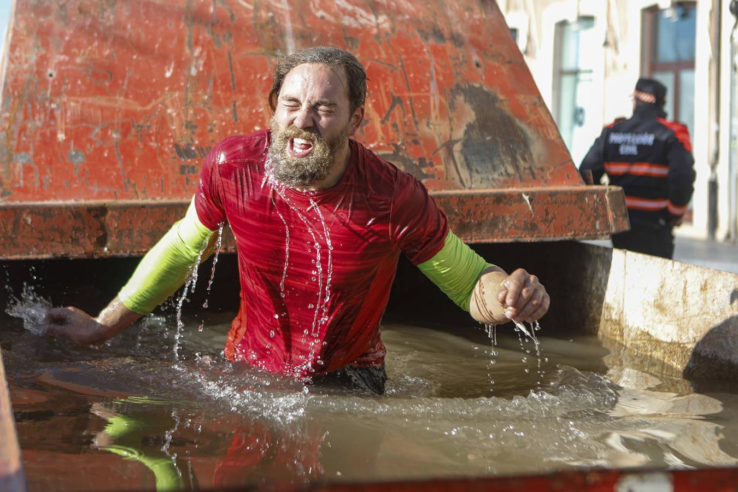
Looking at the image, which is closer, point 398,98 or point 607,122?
point 398,98

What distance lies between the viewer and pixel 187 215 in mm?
3154

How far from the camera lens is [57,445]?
7.79 feet

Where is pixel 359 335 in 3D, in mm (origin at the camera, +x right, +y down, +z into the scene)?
(-33, 308, 3223)

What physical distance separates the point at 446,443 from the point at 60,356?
5.54 feet

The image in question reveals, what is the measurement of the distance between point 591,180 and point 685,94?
926cm

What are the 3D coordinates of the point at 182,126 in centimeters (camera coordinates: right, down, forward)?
(-77, -50, 389)

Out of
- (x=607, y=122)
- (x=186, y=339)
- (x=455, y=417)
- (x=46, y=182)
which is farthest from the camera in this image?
(x=607, y=122)

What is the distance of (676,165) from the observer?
19.2 feet

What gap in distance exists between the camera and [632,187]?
19.7ft

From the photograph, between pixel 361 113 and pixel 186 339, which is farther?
pixel 186 339

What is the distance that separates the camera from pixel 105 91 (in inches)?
153

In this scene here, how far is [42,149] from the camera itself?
3.72 metres

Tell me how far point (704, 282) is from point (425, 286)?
1.81 metres

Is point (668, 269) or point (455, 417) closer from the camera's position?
point (455, 417)

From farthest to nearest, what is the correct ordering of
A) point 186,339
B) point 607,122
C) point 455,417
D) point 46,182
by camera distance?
1. point 607,122
2. point 186,339
3. point 46,182
4. point 455,417

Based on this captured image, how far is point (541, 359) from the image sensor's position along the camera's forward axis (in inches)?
161

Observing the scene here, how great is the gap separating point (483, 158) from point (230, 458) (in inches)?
85.3

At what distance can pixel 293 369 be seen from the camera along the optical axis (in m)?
3.15

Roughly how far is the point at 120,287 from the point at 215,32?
4.32ft

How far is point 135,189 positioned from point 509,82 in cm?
183

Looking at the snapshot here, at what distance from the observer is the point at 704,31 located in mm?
11586

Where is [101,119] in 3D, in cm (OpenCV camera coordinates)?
(-109, -51, 382)
